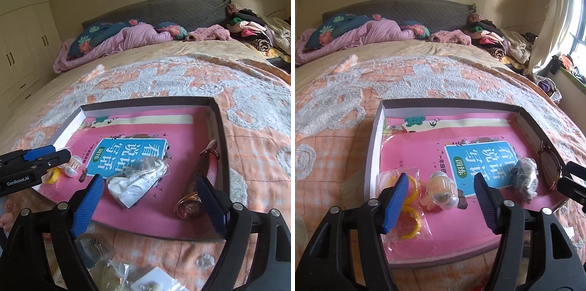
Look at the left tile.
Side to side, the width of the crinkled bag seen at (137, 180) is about 35 millimetres.
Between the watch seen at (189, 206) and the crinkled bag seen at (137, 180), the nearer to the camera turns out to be the watch.
